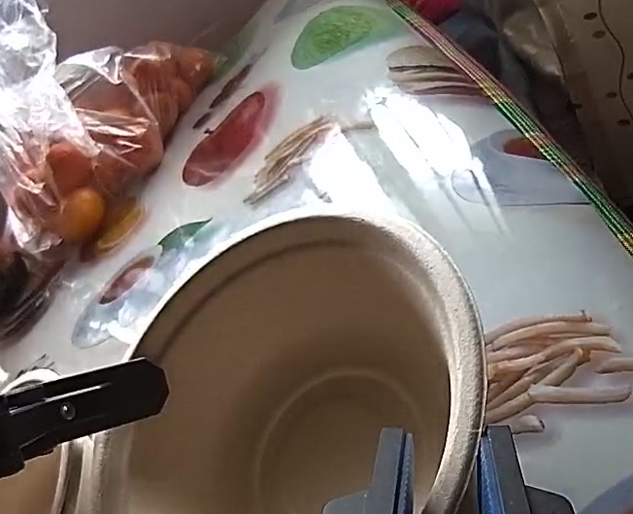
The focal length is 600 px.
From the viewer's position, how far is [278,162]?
339mm

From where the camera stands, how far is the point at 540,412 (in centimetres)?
15.2

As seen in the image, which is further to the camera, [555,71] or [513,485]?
[555,71]

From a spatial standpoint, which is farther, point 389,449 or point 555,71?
point 555,71

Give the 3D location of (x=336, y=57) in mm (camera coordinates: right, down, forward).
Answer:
(9, -127, 369)

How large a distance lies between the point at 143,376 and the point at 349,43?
0.885ft

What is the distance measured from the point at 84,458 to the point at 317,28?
13.30 inches

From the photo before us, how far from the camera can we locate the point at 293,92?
379mm

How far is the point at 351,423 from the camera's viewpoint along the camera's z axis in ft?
0.60

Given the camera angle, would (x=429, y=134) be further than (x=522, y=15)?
No

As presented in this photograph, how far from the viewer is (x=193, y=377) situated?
0.20 metres

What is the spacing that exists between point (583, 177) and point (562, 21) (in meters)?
0.21

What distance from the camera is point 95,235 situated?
46.7cm

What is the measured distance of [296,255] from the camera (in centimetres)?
18.4

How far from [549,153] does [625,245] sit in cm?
6.5

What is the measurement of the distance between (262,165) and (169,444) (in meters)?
0.20

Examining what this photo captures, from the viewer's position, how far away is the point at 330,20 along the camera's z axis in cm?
42.0

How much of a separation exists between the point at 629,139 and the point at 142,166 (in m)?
0.37

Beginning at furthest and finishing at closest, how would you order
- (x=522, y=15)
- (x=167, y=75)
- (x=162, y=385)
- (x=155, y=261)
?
(x=522, y=15), (x=167, y=75), (x=155, y=261), (x=162, y=385)

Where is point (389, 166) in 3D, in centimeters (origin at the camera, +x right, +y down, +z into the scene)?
(3.2, -4.0, 26.1)

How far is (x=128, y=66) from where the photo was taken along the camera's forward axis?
48.6 cm

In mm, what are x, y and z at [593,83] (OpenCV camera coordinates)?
(190, -126, 376)

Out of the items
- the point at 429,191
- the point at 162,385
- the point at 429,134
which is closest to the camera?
the point at 162,385
